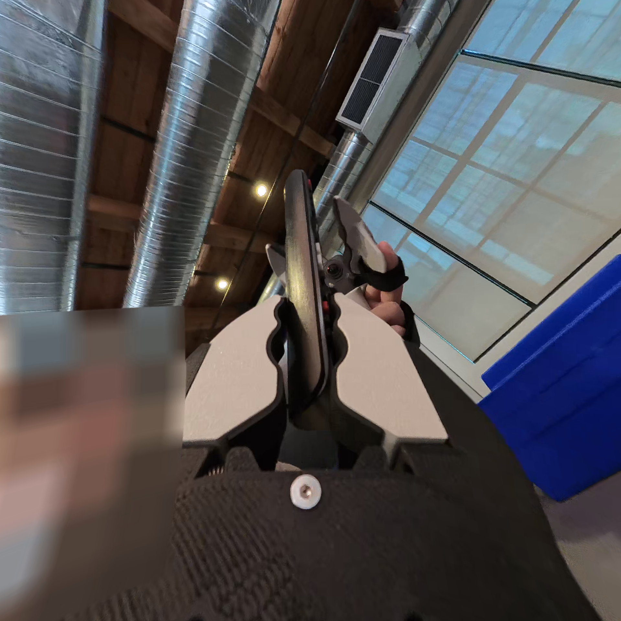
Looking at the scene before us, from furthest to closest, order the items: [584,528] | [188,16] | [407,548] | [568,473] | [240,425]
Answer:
[188,16] → [568,473] → [584,528] → [240,425] → [407,548]

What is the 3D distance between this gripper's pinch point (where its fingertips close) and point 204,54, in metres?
1.937

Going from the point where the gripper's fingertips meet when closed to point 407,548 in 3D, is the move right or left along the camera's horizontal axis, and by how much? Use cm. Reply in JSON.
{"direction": "right", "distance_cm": 1.7}

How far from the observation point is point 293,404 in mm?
109

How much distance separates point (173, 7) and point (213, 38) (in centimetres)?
69.2

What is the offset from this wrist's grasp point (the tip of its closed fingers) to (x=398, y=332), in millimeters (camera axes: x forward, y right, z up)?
(94, 82, -26)

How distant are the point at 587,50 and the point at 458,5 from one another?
3.956ft

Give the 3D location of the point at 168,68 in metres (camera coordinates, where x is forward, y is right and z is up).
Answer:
(1.852, -1.011, 1.723)

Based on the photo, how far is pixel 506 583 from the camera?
0.130 feet

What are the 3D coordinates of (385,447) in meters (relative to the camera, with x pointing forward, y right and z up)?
(0.063, 0.018, -0.033)

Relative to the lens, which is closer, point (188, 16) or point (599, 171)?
point (188, 16)

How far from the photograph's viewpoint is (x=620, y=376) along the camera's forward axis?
0.701 ft

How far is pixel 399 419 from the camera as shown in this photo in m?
0.068

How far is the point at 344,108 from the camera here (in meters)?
2.285

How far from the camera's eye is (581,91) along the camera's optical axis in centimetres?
202.7

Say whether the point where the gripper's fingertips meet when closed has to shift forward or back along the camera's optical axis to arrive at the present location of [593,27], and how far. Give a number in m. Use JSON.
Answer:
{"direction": "forward", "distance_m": 1.827}

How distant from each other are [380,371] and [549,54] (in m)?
3.526

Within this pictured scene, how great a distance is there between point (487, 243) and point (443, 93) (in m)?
1.605

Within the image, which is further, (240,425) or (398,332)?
(398,332)

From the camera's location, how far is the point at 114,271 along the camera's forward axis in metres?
2.499

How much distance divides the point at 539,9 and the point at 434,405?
3766 mm

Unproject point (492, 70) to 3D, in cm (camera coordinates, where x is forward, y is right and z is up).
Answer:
(237.5, 165.9, 219.2)

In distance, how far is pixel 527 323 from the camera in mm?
2229

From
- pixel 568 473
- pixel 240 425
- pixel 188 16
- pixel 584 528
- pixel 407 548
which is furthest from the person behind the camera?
pixel 188 16

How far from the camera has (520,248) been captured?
7.528ft

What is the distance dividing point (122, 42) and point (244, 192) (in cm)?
134.2
